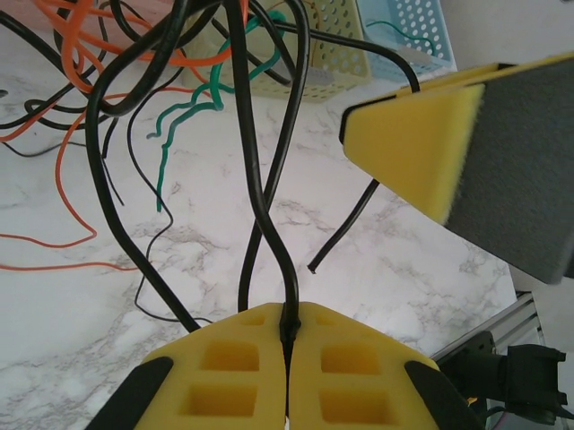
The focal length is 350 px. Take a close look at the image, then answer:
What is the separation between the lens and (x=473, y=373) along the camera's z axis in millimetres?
489

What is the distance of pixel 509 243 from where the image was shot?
88 millimetres

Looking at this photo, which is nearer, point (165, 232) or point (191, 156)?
point (165, 232)

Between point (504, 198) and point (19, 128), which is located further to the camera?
point (19, 128)

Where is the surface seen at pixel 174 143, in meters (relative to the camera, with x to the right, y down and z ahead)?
(-0.109, -0.069, 0.343)

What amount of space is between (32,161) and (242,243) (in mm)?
194

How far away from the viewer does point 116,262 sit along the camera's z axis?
29.4 cm

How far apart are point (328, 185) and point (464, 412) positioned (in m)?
0.407

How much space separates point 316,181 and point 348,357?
1.237 feet

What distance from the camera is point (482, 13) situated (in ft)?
2.441

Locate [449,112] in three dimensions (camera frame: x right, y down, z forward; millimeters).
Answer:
(39, -24, 82)

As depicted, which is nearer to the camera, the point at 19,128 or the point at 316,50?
the point at 19,128

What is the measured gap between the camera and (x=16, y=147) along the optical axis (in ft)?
0.881

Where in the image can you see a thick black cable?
[256, 179]

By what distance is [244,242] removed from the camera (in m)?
0.367

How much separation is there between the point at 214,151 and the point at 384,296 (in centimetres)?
29.2

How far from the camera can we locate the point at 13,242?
257 millimetres

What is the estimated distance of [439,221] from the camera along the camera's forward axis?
90mm
